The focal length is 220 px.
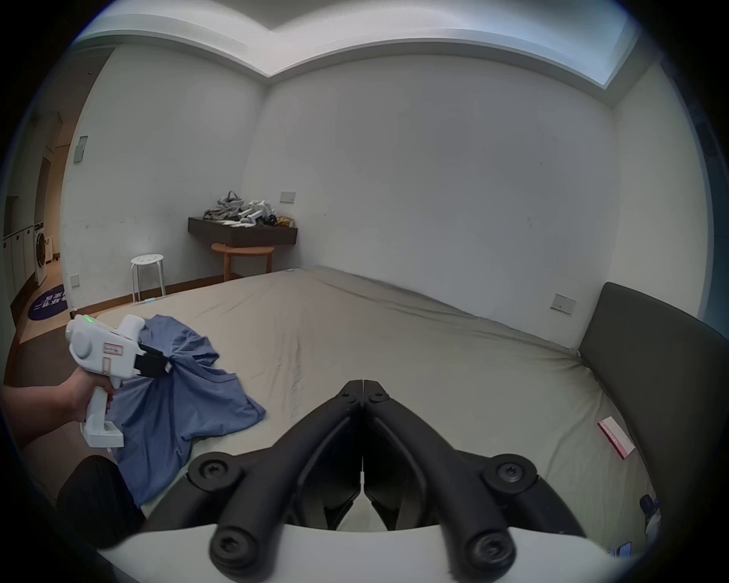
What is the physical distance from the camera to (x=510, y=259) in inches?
42.47

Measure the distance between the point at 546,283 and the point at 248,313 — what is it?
1567 millimetres

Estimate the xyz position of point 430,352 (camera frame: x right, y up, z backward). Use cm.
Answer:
(24.0, -22.2, -74.7)

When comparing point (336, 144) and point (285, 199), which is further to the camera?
point (285, 199)

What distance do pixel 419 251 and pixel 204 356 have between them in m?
1.231

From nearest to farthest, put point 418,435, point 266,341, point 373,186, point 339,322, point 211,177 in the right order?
point 418,435 < point 266,341 < point 339,322 < point 373,186 < point 211,177

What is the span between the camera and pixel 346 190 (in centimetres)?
143.2

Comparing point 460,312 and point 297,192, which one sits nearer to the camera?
point 460,312

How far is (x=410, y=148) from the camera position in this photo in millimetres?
1180

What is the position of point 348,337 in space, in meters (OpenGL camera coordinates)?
(-0.057, -0.160, -0.745)

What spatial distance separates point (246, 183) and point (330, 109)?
115.1cm

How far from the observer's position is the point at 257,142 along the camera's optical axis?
1686mm

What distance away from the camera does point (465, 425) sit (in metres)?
0.431

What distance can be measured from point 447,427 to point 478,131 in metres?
1.516

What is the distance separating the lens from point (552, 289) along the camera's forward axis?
98.6 cm

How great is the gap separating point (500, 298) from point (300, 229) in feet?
5.116

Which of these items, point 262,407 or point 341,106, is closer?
point 262,407

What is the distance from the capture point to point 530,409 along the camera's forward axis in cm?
47.7

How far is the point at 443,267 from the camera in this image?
4.162 feet

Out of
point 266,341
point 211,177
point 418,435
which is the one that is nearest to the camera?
point 418,435

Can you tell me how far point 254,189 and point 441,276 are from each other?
1902 mm

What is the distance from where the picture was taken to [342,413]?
0.080 m

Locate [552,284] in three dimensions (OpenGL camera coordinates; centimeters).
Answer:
(114.1, 4.5, -98.2)
